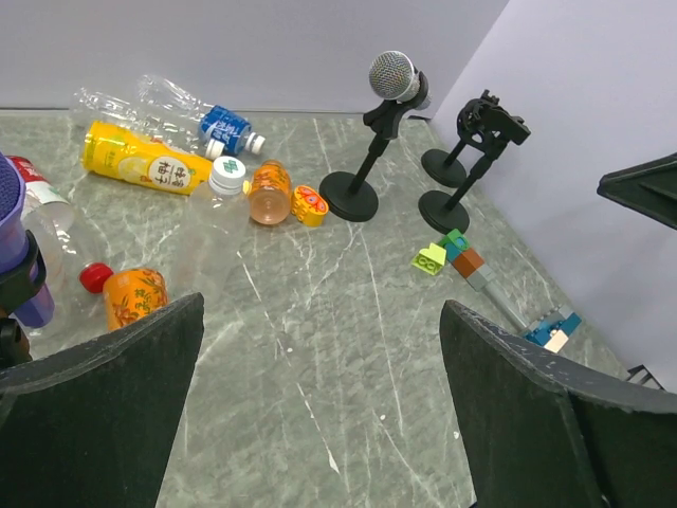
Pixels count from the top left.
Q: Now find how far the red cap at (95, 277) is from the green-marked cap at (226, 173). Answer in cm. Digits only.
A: 20.2
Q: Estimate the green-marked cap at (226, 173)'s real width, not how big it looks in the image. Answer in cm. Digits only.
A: 3.0
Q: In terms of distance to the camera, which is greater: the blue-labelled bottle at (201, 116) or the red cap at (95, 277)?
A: blue-labelled bottle
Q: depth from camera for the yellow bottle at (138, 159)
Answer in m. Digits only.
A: 0.539
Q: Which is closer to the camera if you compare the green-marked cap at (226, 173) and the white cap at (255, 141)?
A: green-marked cap
